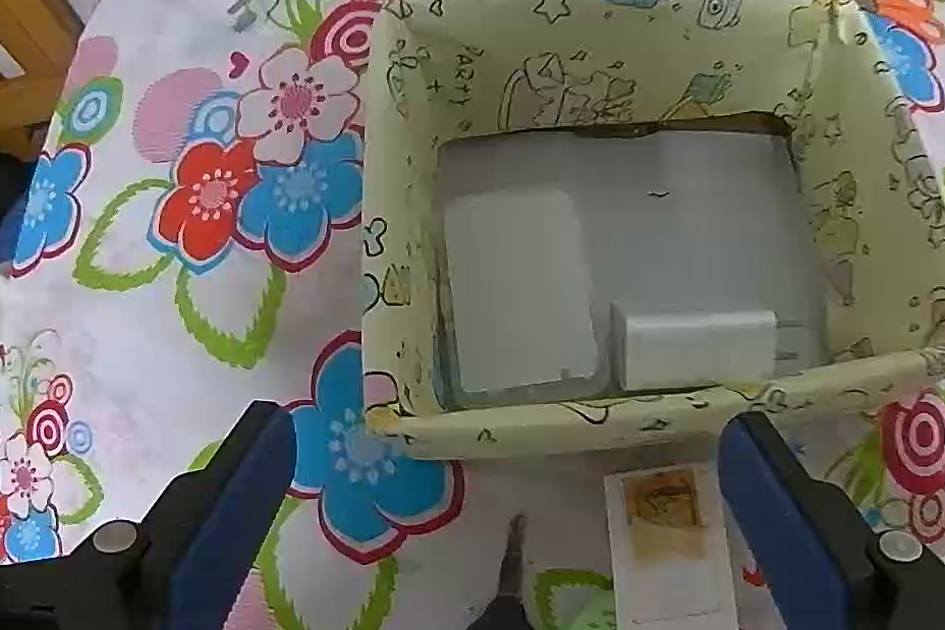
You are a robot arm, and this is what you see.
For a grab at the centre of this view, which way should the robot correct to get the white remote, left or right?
right
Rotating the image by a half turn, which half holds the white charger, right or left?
left
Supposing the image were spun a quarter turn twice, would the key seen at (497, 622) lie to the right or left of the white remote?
right
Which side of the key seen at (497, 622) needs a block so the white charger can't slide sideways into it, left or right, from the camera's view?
right
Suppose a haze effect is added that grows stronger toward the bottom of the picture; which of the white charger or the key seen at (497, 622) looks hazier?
the key
